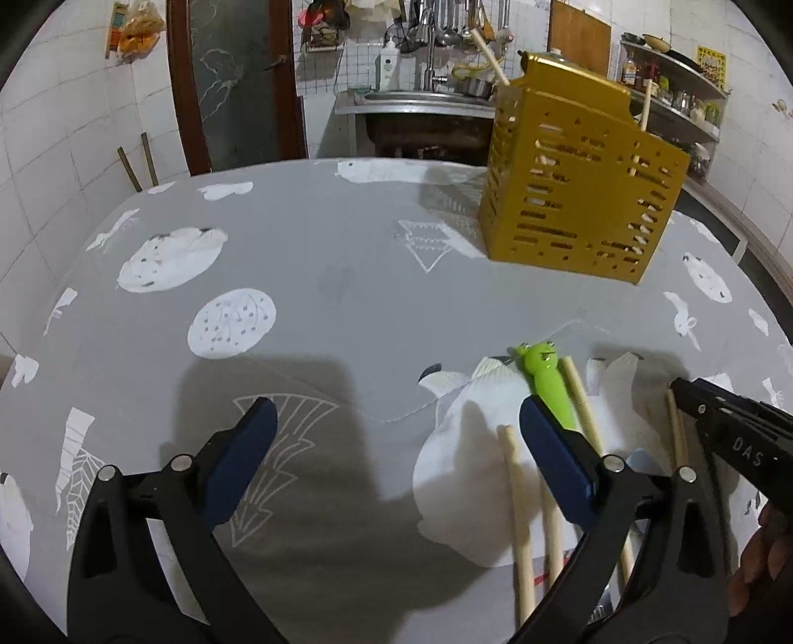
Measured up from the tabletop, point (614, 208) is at 6.1 cm.
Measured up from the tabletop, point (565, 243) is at 2.3 cm.
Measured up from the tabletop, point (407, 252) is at 0.0 cm.
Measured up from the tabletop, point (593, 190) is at 7.0 cm.
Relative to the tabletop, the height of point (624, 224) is 5.0 cm.
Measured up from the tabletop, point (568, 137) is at 10.1 cm.
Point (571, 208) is 5.1 cm above the tabletop.
